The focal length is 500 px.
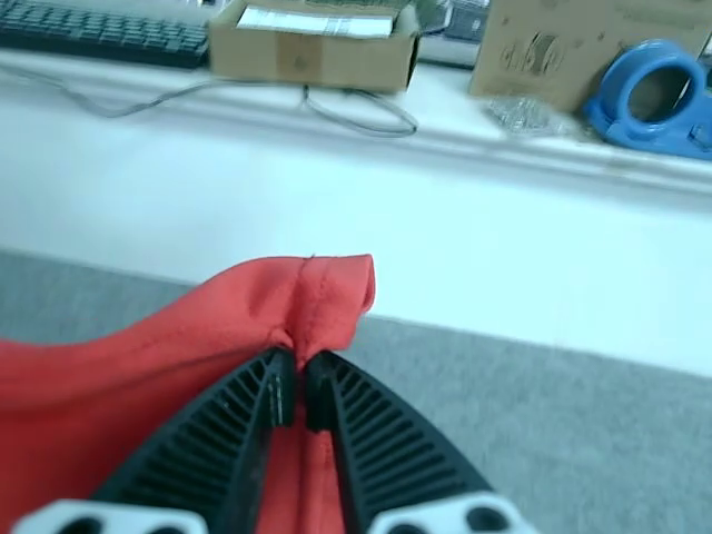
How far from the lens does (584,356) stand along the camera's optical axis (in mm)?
593

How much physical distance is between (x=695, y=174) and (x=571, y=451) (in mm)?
281

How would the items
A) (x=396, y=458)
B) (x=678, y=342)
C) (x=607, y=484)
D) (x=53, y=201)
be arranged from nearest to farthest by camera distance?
(x=396, y=458), (x=607, y=484), (x=678, y=342), (x=53, y=201)

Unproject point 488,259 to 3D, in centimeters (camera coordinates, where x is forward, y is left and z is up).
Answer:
(58.0, -15.9, 0.1)

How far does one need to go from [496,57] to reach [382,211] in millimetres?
196

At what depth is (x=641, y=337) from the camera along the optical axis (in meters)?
0.594

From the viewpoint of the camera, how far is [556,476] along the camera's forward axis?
465mm

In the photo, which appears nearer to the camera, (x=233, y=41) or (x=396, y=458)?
(x=396, y=458)

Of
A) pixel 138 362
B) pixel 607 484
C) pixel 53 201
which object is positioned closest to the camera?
pixel 138 362

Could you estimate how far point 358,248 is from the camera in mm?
607

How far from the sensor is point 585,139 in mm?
469

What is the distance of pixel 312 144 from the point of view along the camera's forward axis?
0.547 metres

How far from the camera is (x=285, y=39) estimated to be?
1.608ft

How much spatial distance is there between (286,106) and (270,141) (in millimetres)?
50

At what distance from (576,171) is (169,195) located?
1.511 feet

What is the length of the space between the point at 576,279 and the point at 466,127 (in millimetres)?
227

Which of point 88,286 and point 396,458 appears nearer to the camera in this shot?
point 396,458

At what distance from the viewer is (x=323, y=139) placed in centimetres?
54.1

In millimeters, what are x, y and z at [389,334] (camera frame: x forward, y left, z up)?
(593, -47, -87)

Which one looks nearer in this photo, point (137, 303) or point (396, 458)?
point (396, 458)

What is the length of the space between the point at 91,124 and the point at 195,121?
0.429 ft

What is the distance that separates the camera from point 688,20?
1.346 feet

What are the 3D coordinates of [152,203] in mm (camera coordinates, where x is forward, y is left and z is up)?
(633, 247, 72)
